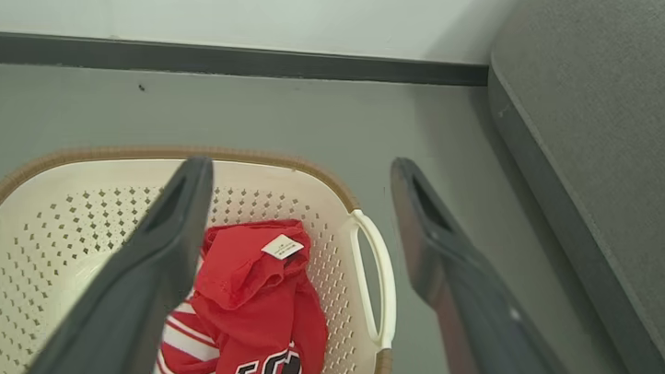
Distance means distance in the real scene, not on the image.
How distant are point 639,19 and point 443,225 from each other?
0.51 metres

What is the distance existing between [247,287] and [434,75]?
0.52 meters

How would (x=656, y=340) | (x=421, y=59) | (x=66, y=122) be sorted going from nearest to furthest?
(x=656, y=340)
(x=66, y=122)
(x=421, y=59)

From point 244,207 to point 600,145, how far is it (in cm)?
39.5

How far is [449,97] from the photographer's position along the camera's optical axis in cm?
76.8

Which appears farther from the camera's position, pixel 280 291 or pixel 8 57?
pixel 8 57

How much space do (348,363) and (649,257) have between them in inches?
12.67

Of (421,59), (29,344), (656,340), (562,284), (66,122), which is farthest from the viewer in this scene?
(421,59)

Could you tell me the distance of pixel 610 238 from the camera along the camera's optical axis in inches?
19.83

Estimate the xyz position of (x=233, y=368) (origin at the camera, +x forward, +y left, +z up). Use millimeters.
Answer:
(392, 85, -157)

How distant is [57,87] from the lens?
1.816 ft

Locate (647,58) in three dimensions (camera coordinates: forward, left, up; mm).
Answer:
(459, -321, 131)

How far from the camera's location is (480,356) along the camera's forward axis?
0.07 metres

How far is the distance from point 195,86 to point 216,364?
382 millimetres

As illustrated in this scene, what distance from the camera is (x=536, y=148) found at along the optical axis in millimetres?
593

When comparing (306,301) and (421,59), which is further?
(421,59)

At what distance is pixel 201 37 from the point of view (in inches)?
23.43

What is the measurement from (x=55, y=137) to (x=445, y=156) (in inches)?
21.26

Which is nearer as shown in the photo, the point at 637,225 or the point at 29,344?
the point at 29,344

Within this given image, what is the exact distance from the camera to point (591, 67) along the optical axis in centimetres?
51.1

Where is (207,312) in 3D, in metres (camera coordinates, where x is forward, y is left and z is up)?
(0.392, 0.109, -0.110)

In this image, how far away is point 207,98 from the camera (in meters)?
0.62

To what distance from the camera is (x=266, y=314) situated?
16.07 inches
